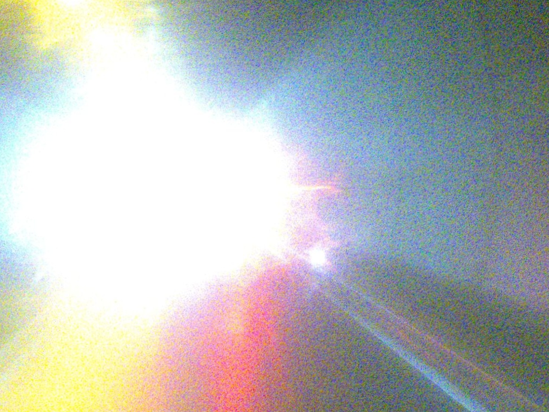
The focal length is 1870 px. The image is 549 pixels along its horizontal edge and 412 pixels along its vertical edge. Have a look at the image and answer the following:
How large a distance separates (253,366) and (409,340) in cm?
958

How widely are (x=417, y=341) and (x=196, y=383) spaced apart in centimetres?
999

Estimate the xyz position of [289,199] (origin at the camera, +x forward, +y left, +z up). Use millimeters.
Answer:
(26735, -207, 82)

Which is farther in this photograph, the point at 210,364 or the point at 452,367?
the point at 210,364

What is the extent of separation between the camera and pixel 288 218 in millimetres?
26749

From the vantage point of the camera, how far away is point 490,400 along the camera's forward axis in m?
12.5

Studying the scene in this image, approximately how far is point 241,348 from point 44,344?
991 centimetres

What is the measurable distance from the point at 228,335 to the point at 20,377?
508 inches

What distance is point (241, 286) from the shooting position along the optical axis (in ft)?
87.7

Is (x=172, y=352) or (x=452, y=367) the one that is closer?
(x=452, y=367)

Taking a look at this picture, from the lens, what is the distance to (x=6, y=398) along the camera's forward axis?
42.0 feet

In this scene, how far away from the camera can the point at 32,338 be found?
1742 centimetres

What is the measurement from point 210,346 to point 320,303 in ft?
5.54

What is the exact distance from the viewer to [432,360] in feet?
51.2

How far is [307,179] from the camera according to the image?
88.3 feet

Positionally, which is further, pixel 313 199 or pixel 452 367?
pixel 313 199

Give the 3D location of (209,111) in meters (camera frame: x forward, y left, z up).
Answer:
(26.78, 0.93, 1.35)

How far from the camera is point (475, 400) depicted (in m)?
12.8

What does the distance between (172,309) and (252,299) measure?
1155 millimetres

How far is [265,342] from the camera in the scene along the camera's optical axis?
26.7 metres

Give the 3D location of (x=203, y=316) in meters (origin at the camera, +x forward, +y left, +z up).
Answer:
(26.67, 1.02, -1.57)
